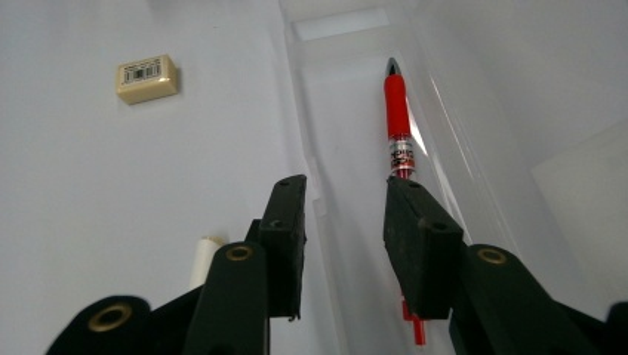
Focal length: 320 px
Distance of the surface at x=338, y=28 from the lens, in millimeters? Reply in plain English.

212 mm or so.

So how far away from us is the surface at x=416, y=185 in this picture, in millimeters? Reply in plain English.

Somewhere near 93 mm.

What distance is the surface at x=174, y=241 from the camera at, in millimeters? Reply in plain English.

161 mm from the camera.

